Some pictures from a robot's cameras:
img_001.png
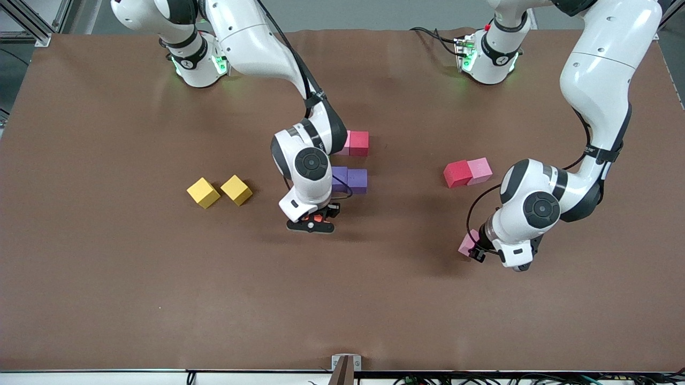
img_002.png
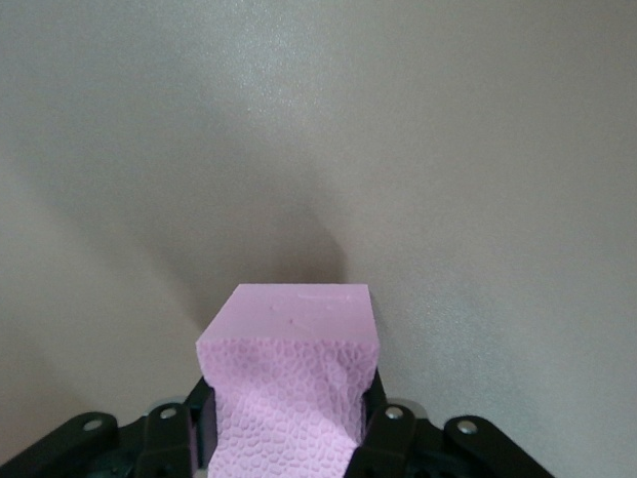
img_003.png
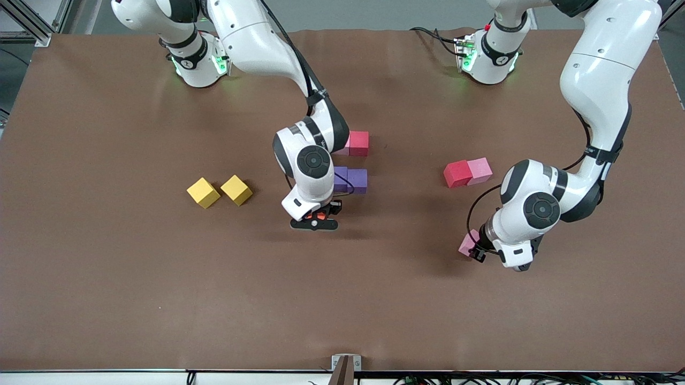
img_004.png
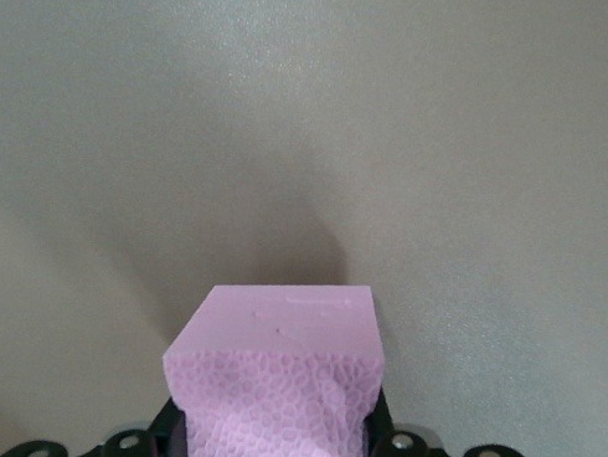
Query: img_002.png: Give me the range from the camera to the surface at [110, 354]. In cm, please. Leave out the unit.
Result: 21.5
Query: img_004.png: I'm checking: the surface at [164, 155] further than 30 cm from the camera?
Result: No.
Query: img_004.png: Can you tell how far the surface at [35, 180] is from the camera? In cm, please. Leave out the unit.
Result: 20.2
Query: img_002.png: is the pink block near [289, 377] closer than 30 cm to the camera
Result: Yes.
